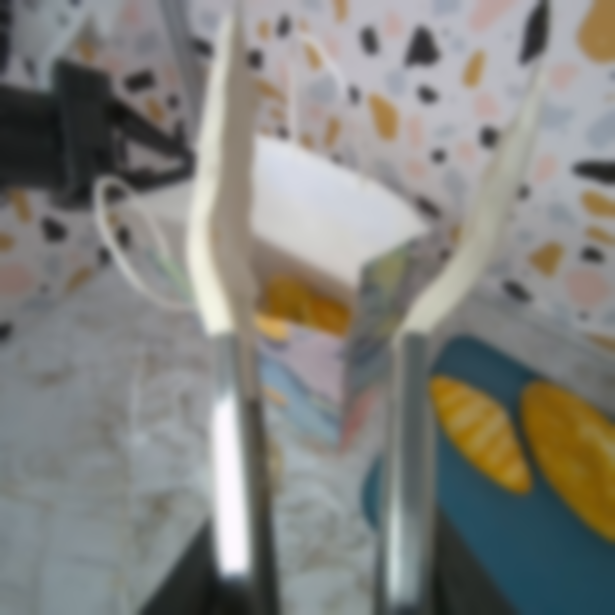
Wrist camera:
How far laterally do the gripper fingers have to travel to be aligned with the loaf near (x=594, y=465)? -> Right by 0.269 meters
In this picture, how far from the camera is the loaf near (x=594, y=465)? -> 0.343 meters
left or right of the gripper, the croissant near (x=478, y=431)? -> Right
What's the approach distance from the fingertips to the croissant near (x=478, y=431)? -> 0.215 meters
